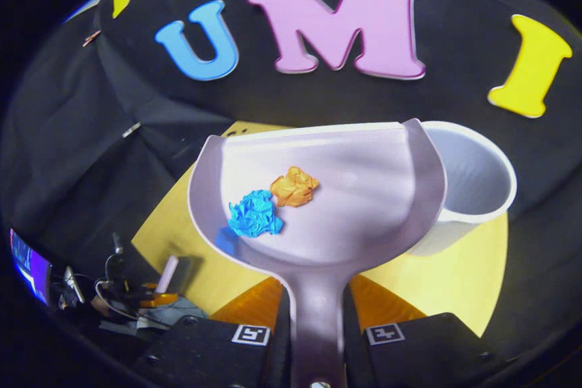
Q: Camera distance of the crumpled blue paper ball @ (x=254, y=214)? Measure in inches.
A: 6.6 in
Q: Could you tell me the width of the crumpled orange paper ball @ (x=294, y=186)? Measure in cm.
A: 4.0 cm
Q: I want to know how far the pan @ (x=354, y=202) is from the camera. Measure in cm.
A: 17.2 cm
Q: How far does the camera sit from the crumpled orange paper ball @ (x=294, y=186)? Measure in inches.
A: 7.0 in
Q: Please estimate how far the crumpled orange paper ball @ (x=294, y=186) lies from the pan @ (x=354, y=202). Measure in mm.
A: 51 mm
